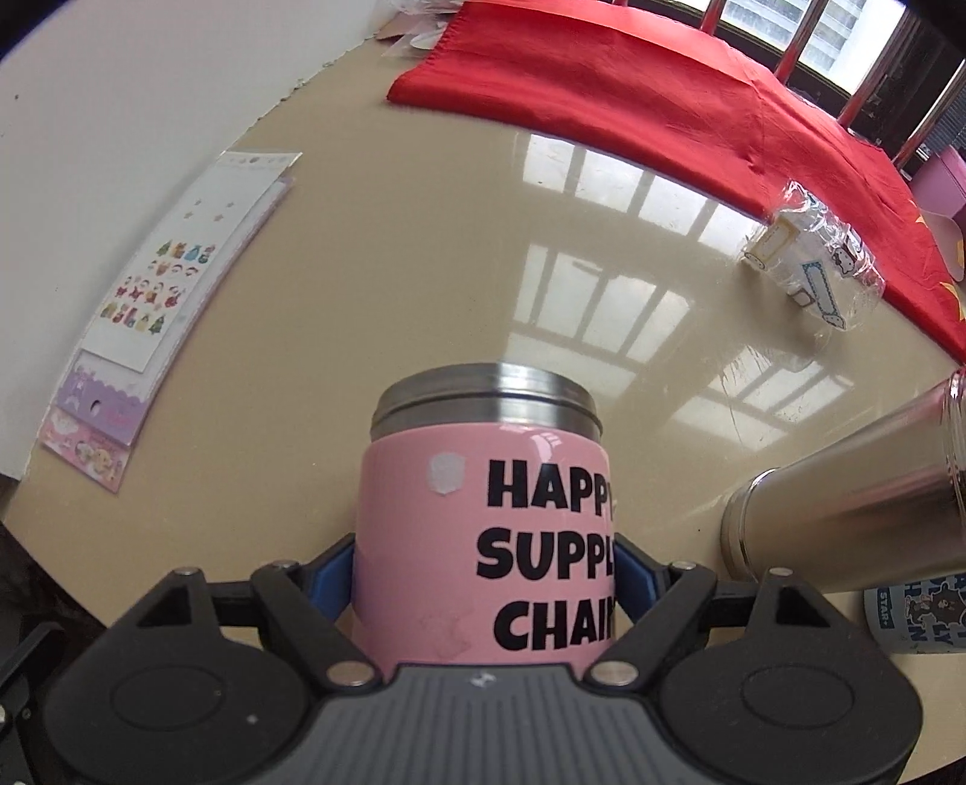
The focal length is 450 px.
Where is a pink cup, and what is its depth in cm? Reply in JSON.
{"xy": [483, 520], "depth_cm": 9.7}
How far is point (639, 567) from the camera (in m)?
0.111
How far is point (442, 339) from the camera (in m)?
0.216
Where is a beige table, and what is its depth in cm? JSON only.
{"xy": [423, 254], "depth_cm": 23.4}
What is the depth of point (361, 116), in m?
0.282
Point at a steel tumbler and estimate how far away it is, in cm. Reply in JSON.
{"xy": [858, 520], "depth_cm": 10.8}
